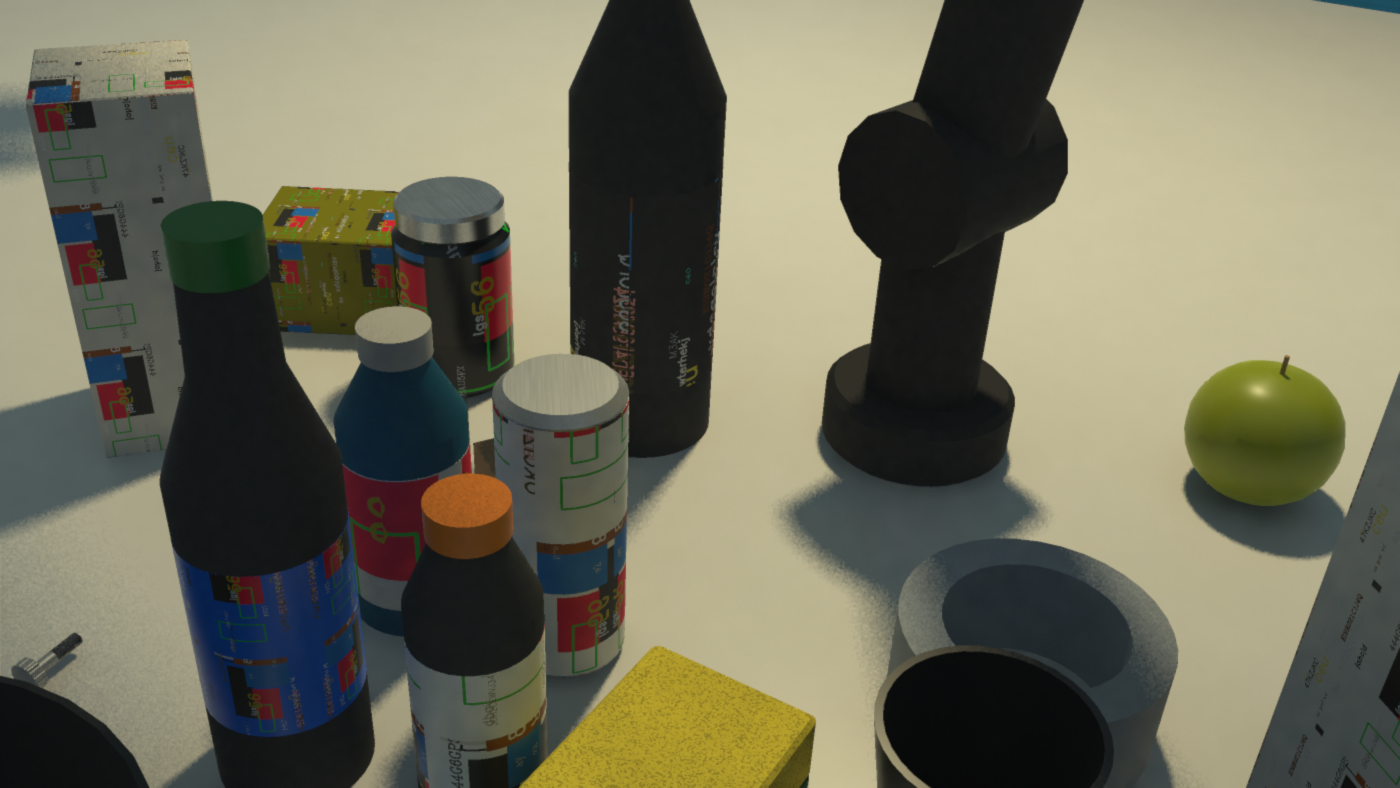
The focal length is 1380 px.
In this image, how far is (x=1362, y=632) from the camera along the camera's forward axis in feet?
1.29

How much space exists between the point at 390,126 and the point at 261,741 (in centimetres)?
69.4

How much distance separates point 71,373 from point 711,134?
39.5 centimetres

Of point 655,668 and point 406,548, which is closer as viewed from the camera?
point 655,668

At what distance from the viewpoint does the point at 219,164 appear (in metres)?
1.02

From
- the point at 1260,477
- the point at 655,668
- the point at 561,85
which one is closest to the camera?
the point at 655,668

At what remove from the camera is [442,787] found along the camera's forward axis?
1.646 feet

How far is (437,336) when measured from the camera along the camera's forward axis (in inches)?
29.11

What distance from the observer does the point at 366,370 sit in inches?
21.74

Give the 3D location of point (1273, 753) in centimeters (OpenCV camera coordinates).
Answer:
(18.4, 11.5, 44.1)

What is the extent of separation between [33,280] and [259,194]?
17.4cm

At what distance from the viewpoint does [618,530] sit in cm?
55.7

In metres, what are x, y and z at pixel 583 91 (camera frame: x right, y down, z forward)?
(-0.054, -0.140, 0.638)

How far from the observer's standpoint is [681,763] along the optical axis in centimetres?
50.0

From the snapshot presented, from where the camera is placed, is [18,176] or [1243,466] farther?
[18,176]

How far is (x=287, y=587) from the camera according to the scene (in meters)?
0.47

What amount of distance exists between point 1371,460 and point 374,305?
574 millimetres
